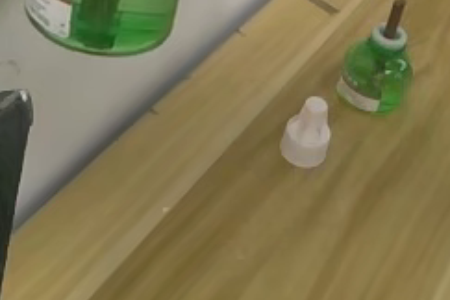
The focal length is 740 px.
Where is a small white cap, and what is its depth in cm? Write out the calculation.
Pixel: (306, 134)
Opposite edges: (287, 125), (329, 139)
Apparent size = √((329 - 287)² + (139 - 125)²) = 44 px
Actual size ≈ 2.5 cm
Distance from the camera = focal length · actual size / apparent size = 740 · 2.5 / 44 = 42.0 cm
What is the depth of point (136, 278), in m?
0.360
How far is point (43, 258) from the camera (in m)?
0.364
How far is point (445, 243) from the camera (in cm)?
39.4
